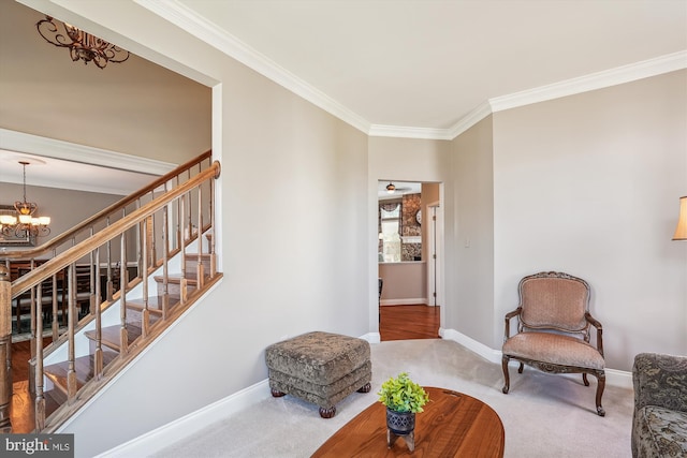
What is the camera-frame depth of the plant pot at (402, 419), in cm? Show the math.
Edge pixels: (386, 420), (415, 420)
Physical span across the view ≈ 12.9 cm
Apparent span = 415 - 386 = 29 px
Focal length ≈ 340 px
Distance from the camera = focal length × physical span / apparent span = 340 × 12.9 / 29 = 151.2 cm
